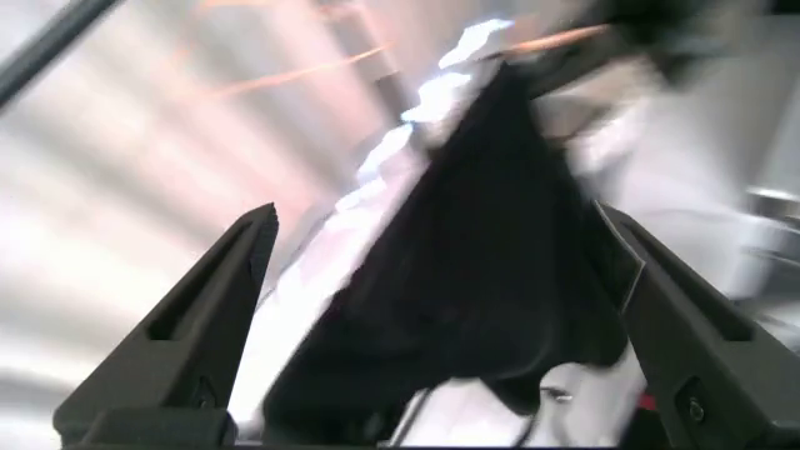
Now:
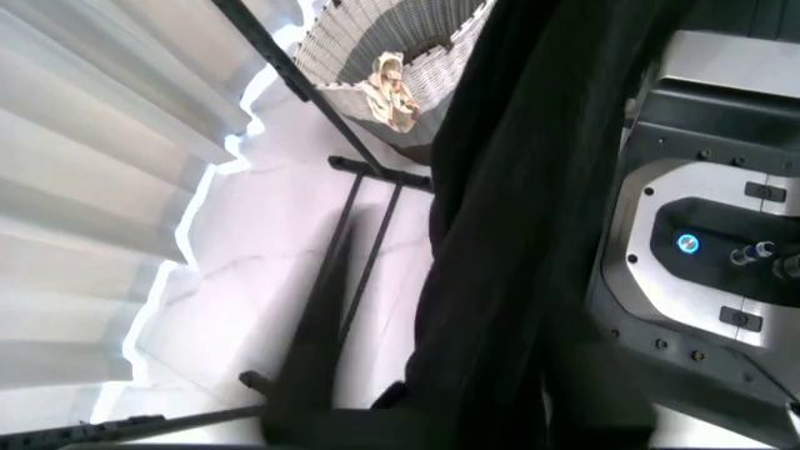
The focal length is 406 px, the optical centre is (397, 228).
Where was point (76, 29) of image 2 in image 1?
[254, 105]
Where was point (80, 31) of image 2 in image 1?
[256, 107]
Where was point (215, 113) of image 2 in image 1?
[339, 179]
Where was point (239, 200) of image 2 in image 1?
[343, 257]
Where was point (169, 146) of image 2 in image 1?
[295, 202]
